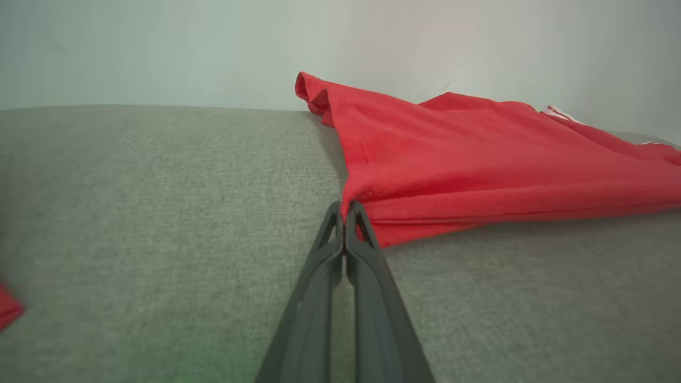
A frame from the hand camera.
From the look of it, the wall near [160, 48] is thirty-two centimetres from the camera.
As for the spot at [119, 151] and the spot at [507, 261], the farther away is the spot at [119, 151].
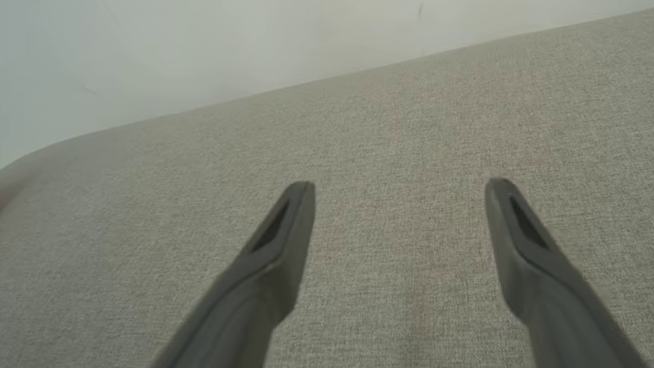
From the look of it, the spot at [274, 263] is nine centimetres from the camera.
As for the spot at [438, 30] and the spot at [206, 156], the farther away is the spot at [438, 30].
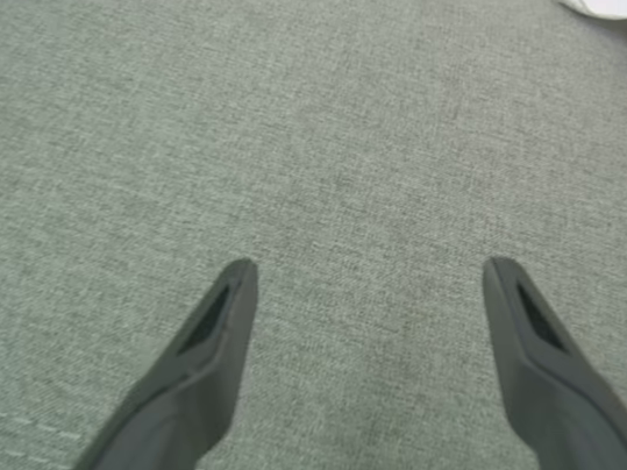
From the look of it, the spot at [83, 144] is eighteen centimetres from the camera.
As for the spot at [9, 9] and the spot at [507, 275], the farther away is the spot at [9, 9].
